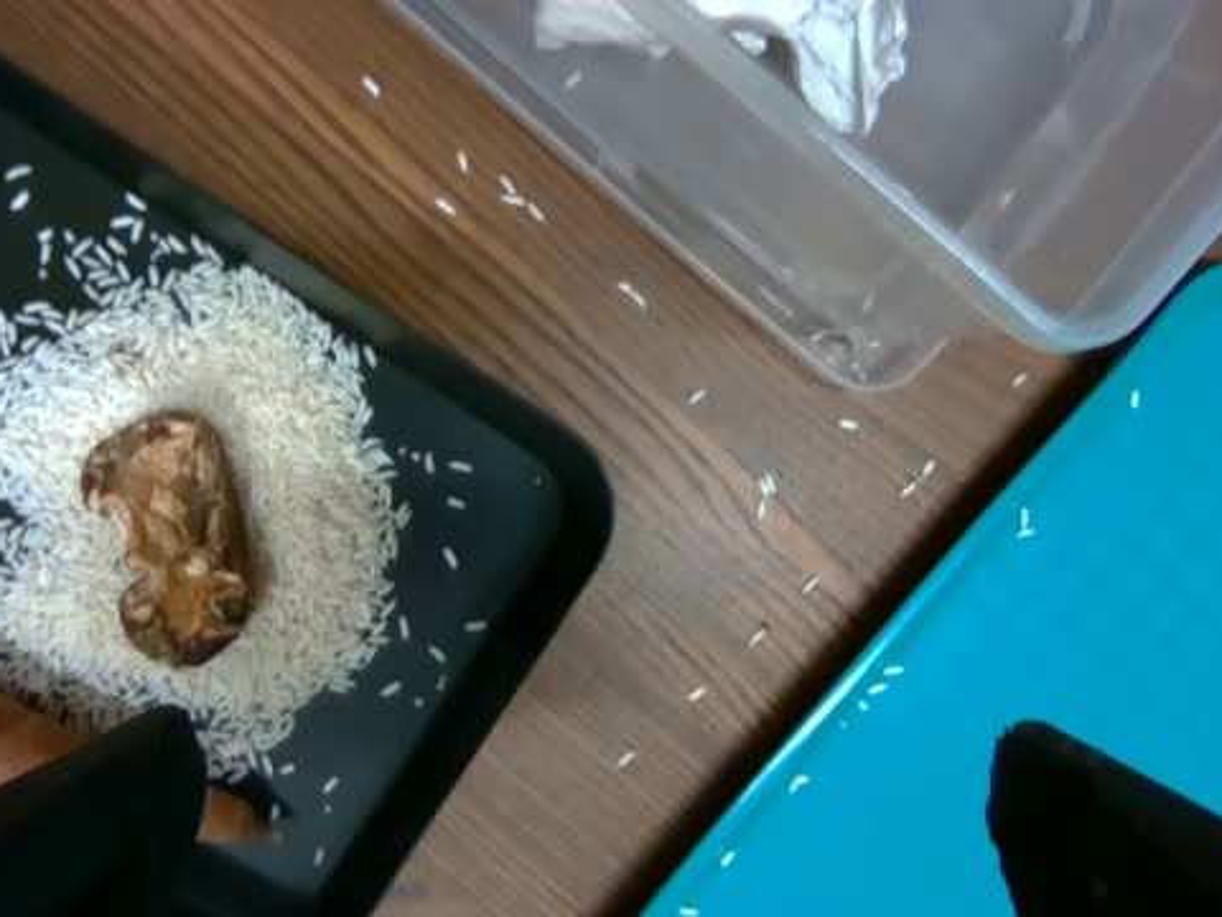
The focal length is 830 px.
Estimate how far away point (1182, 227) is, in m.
0.17
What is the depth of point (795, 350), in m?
0.26
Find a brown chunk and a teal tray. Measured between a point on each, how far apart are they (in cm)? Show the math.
Brown chunk: pixel (159, 482), depth ≈ 22.3 cm
Teal tray: pixel (1185, 625), depth ≈ 28.2 cm
Difference in the image plane ≈ 32.4 cm
Depth difference = 28.2 - 22.3 = 5.9 cm
Distance = √(difference in the image plane² + depth difference²) = √(32.4² + 5.9²) = 32.9 cm
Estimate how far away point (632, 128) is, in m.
0.25
